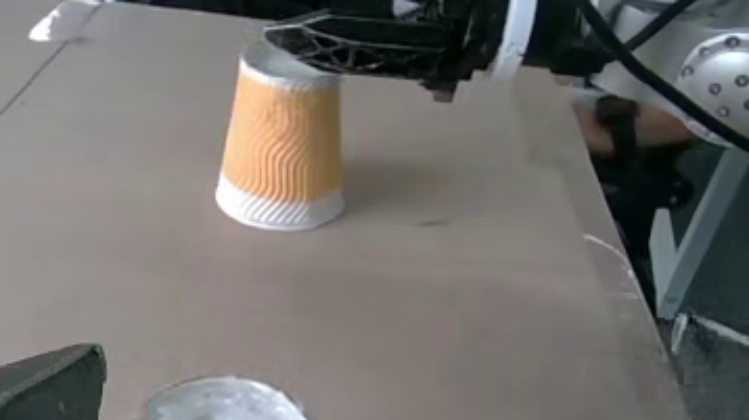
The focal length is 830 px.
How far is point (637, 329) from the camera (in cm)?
38.9
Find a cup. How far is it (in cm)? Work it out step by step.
Location: (281, 182)
Endpoints: (274, 228), (304, 66)
Size in the image = √((304 − 274)² + (228 − 66)²) = 165 px
Real size ≈ 8.6 cm
Distance from the camera = focal length × real size ÷ size in the image = 830 × 8.6 ÷ 165 = 43.3 cm
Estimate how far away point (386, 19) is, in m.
0.354
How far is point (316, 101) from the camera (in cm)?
39.6
